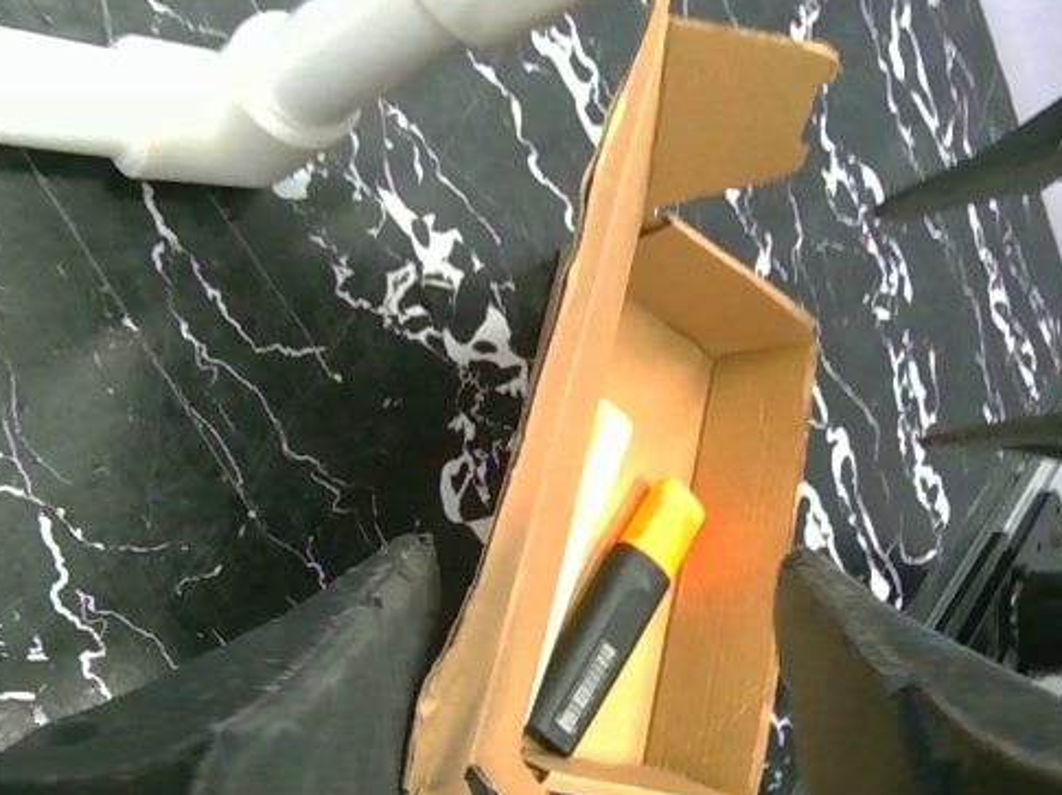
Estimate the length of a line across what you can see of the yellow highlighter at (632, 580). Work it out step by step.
True span ≈ 10.6 cm
Edges: (539, 738), (687, 487)
Apparent span = √((687 - 539)² + (738 - 487)²) = 291 px
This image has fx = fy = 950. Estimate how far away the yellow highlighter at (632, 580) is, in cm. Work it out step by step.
Depth = focal length · true span / apparent span = 950 · 10.6 / 291 = 34.6 cm
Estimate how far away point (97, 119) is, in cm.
22.0
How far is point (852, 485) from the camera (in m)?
0.470
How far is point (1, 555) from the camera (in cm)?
21.9
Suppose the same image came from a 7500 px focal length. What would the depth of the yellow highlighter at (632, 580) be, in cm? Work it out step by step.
Depth = focal length · true span / apparent span = 7500 · 10.6 / 291 = 273.2 cm
